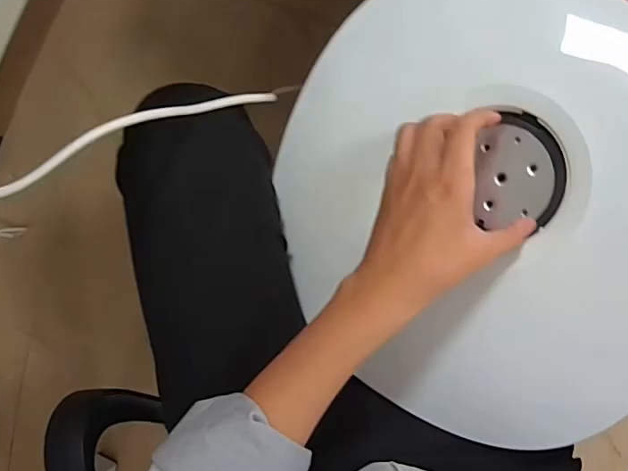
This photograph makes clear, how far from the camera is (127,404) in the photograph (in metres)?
0.51

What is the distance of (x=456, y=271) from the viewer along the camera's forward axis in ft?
1.16

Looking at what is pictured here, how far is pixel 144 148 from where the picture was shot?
43.8 centimetres

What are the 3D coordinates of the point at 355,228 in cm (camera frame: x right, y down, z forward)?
(3.5, -0.6, 46.1)

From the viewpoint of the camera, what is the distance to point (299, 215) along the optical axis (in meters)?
0.49

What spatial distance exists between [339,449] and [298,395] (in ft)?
0.47

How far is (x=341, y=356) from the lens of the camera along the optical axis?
0.35 meters

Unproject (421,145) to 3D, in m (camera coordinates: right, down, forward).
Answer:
(0.075, -0.064, 0.380)

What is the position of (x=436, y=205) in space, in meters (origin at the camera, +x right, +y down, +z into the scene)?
(0.079, -0.020, 0.351)

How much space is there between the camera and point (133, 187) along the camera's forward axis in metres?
0.44

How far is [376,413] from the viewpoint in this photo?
18.88 inches

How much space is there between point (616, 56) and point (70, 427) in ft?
1.90

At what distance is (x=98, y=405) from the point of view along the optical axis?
0.49 meters

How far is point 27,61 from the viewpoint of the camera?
3.290ft
